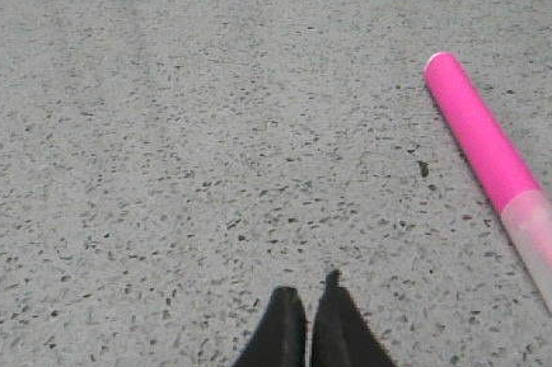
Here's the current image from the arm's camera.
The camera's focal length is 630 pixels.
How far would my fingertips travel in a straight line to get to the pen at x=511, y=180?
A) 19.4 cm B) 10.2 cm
B
